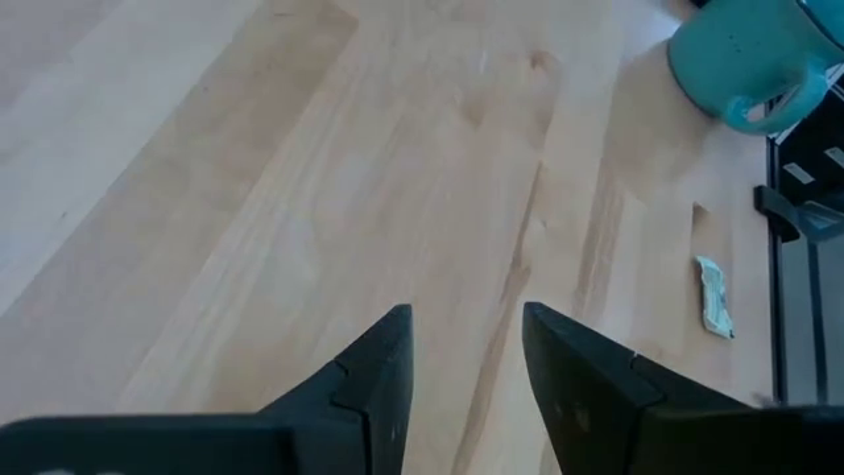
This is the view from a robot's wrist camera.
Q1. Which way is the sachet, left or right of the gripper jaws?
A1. right

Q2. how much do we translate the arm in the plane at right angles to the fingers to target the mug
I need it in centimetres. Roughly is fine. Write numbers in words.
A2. right twenty-four centimetres / up eight centimetres

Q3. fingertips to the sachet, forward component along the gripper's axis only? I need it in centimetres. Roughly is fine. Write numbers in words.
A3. eighteen centimetres

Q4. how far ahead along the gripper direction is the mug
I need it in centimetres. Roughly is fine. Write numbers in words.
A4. twenty-seven centimetres

